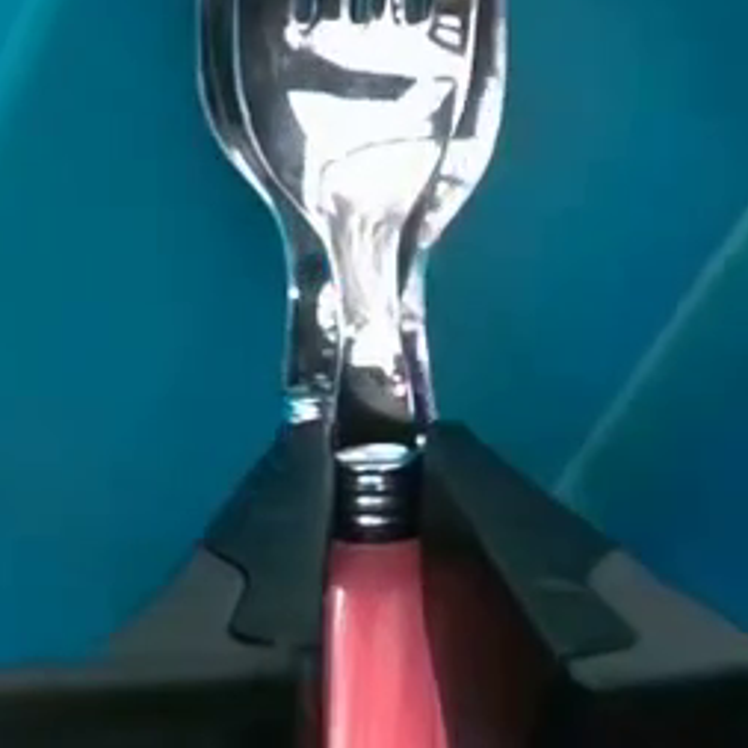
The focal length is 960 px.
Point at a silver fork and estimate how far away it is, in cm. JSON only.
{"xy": [353, 42], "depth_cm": 10.4}
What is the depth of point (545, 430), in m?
0.16
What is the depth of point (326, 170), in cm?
10.4
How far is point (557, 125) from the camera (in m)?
0.14
